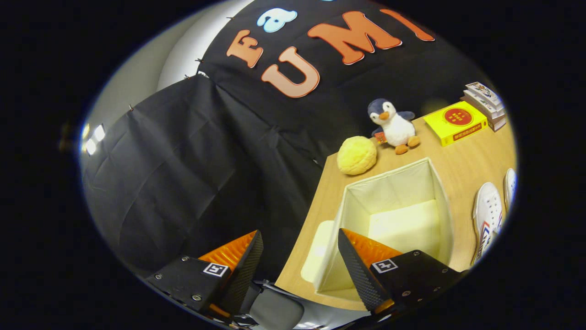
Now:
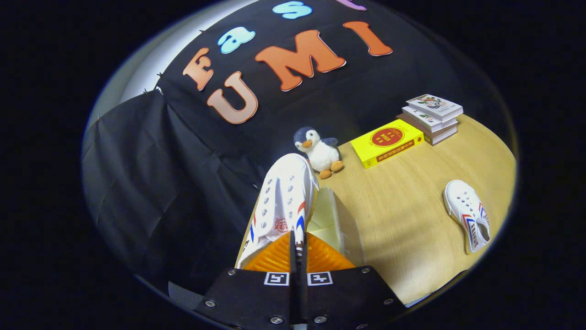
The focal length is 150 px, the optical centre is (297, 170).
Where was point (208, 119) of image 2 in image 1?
[263, 95]
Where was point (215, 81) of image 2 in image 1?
[268, 58]
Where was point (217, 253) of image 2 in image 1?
[270, 231]
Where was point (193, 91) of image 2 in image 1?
[243, 69]
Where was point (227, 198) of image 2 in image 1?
[287, 175]
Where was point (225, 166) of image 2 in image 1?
[285, 141]
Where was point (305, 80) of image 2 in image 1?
[366, 55]
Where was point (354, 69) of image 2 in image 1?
[409, 48]
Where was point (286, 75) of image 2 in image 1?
[346, 50]
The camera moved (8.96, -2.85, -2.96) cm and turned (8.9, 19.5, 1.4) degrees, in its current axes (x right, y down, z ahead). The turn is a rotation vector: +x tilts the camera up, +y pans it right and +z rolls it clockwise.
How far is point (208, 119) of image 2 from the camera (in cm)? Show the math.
Match in image 1: (263, 95)
Lens distortion: too large to triangulate
Depth ≈ 78.8 cm
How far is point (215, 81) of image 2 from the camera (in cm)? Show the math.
Match in image 1: (268, 58)
Lens distortion: too large to triangulate
Depth ≈ 61.2 cm
